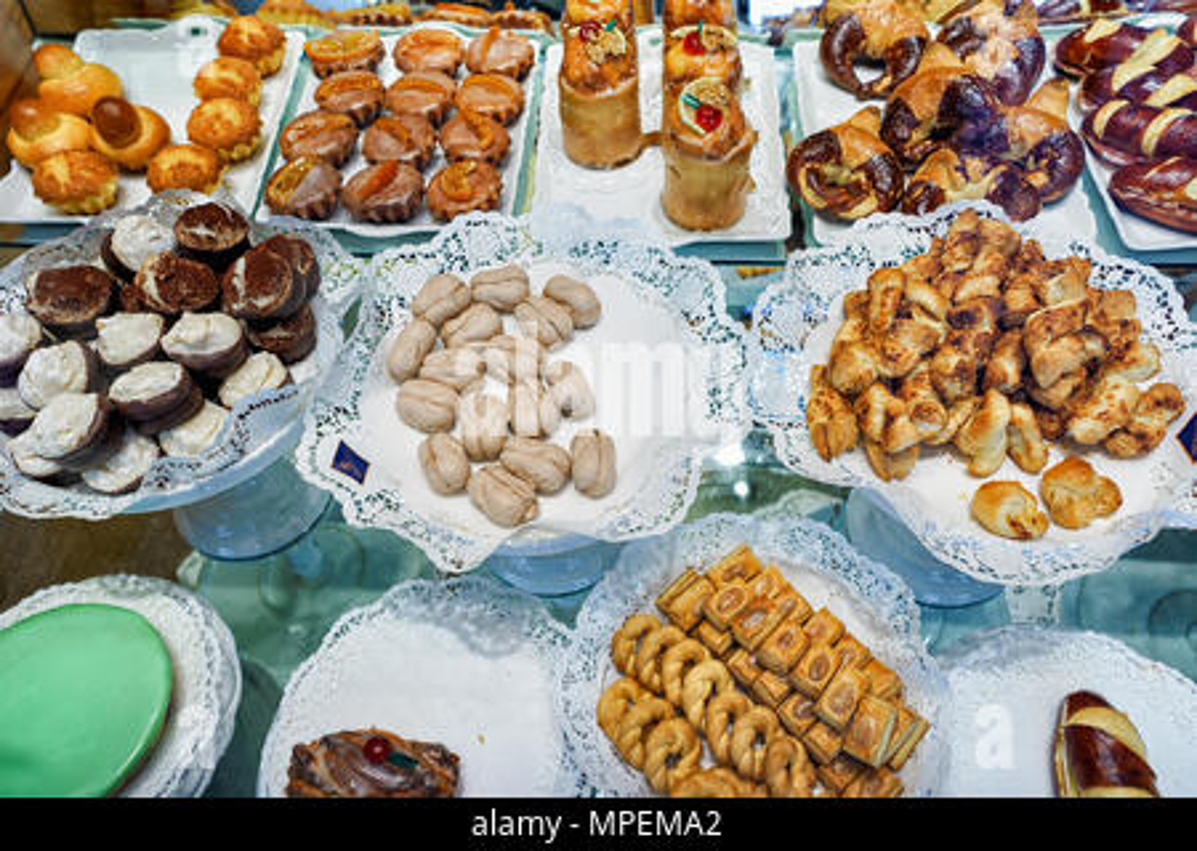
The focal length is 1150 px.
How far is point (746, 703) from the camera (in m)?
0.722
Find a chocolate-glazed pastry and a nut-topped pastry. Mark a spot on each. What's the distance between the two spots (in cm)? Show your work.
Chocolate-glazed pastry: at (70, 299), depth: about 80.5 cm
Nut-topped pastry: at (384, 192), depth: about 98.5 cm
Gap across the image: about 21.7 cm
Depth gap = 98.5 - 80.5 = 18.0 cm
Straight-line distance = sqrt(gap across the image^2 + depth gap^2) = sqrt(21.7^2 + 18.0^2) = 28.2 cm
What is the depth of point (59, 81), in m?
1.079
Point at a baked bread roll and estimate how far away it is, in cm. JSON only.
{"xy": [1099, 751], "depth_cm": 68.1}
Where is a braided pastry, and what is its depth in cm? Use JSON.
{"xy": [671, 753], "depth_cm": 70.2}
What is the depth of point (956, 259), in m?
0.842
